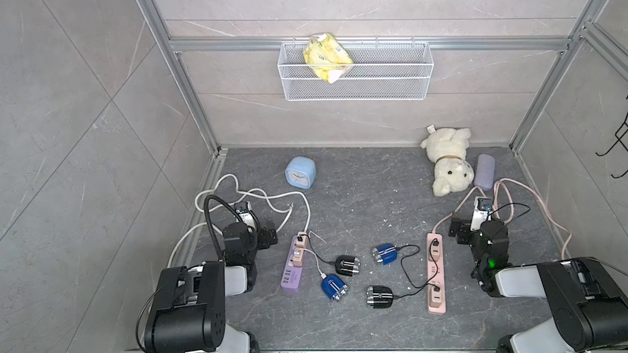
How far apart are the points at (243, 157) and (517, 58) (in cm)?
100.3
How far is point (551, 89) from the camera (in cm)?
104.4
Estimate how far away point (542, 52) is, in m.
0.973
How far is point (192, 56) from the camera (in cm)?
98.7
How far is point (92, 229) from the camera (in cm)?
69.4
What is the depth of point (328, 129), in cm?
121.7
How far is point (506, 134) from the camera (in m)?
1.240
